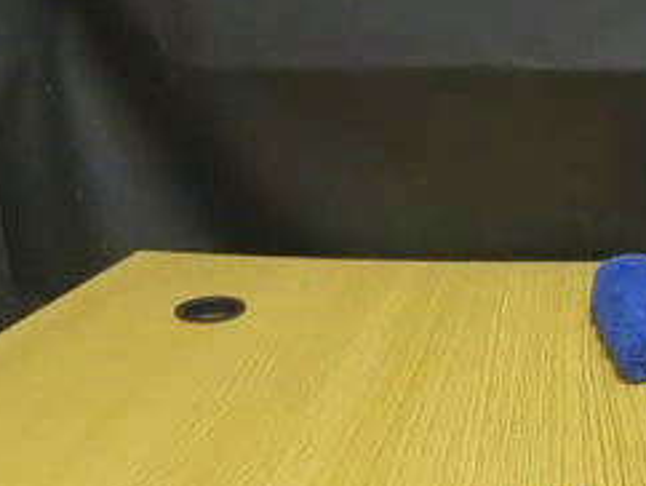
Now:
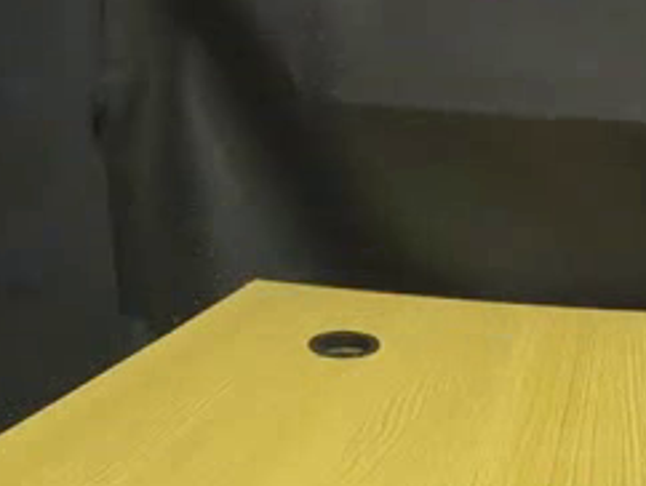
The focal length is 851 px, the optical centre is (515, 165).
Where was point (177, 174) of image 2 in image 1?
[60, 152]
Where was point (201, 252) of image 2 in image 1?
[87, 228]
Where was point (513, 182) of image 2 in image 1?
[382, 138]
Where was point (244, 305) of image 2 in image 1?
[120, 276]
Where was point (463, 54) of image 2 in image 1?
[323, 11]
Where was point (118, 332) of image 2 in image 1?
[20, 314]
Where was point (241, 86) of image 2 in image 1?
[115, 59]
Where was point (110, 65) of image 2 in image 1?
out of view
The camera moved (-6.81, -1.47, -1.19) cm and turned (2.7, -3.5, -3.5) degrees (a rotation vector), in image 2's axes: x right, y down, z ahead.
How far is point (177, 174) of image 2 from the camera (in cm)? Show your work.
Same point in image 1: (60, 152)
Lens distortion: too large to triangulate
Depth ≈ 83.4 cm
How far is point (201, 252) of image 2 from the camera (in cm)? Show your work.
Same point in image 1: (87, 228)
Lens distortion: too large to triangulate
Depth ≈ 84.0 cm
